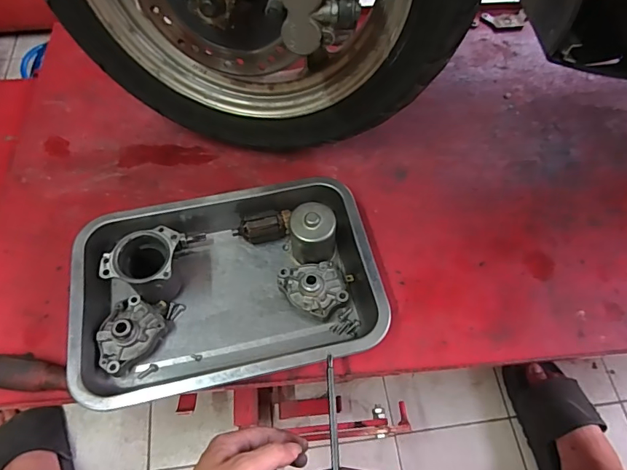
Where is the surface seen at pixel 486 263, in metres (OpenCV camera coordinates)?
(0.206, 0.034, 0.527)

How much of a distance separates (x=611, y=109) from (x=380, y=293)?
48.7 cm

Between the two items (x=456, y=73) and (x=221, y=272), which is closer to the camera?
(x=221, y=272)

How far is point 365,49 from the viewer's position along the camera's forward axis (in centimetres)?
45.7

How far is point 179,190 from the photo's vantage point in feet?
1.851

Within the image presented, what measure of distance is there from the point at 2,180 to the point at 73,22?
0.758ft

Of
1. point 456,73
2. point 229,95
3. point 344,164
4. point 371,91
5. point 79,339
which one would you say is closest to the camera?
point 79,339

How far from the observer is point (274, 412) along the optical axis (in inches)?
29.31

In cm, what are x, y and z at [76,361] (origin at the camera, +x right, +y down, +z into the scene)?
(-22.2, 11.9, 41.5)

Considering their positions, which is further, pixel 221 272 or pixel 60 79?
pixel 60 79

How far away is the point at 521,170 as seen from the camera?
0.598 metres

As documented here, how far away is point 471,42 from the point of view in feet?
2.335

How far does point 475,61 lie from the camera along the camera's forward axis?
2.254ft

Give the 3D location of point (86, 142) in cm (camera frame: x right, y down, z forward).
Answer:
(-30.6, -12.4, 59.5)

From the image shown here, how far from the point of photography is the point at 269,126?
21.03 inches

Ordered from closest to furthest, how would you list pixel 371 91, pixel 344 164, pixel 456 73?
pixel 371 91 < pixel 344 164 < pixel 456 73

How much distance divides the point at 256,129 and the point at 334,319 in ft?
0.802

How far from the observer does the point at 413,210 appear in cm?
56.0

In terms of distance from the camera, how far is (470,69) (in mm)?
678

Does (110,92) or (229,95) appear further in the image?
(110,92)

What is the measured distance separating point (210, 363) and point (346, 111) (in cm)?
31.2

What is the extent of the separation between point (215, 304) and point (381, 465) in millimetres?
421

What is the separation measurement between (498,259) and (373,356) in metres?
0.199
